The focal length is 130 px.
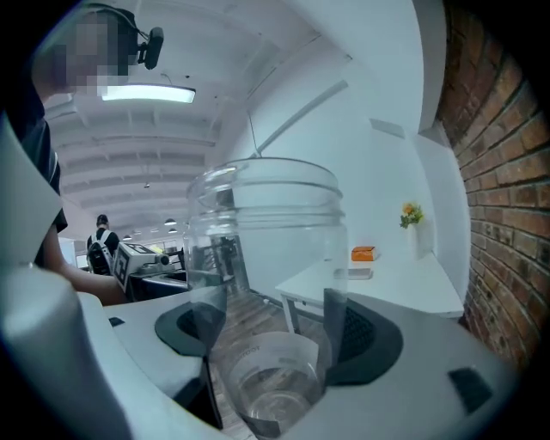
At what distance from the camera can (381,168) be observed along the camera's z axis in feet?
2.22

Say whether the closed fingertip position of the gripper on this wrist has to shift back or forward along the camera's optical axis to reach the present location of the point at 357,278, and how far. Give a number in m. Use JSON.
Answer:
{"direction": "forward", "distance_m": 0.432}

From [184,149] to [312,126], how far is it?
3.29m

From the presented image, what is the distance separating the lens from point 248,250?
0.211ft

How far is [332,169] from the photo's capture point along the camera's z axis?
3.119 ft

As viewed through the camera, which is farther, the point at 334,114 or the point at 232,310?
the point at 334,114

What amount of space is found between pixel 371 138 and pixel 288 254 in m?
1.08

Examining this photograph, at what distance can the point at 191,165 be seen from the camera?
125.79 inches

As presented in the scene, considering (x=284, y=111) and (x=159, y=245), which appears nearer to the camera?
(x=284, y=111)

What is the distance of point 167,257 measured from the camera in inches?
8.10

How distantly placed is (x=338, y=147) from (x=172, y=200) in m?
6.07

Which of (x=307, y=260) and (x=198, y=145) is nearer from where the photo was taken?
(x=307, y=260)

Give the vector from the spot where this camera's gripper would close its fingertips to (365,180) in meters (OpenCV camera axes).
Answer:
(0.634, -0.341, 0.669)

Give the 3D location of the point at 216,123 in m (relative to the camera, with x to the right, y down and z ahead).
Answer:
(-1.219, -2.048, 2.198)

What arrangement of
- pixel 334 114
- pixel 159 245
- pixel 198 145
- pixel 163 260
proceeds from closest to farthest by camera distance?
pixel 163 260 → pixel 334 114 → pixel 198 145 → pixel 159 245

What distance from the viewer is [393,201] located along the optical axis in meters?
0.65

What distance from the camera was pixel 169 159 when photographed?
2.76m

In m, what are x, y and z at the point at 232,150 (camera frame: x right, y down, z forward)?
(-0.752, -1.235, 2.049)

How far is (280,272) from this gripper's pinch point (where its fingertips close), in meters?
0.05

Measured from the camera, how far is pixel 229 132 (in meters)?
2.06

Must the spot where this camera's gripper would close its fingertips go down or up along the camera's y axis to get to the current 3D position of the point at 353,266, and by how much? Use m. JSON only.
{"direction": "down", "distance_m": 0.231}

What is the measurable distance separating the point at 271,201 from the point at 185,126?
3.23 m

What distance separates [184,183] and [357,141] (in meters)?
5.32

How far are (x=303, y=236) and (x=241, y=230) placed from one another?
0.106 ft

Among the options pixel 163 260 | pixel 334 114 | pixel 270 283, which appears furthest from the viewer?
pixel 334 114

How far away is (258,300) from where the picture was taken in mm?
65

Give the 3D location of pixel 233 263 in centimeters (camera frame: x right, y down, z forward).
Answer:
(-2.2, 2.2, 6.5)
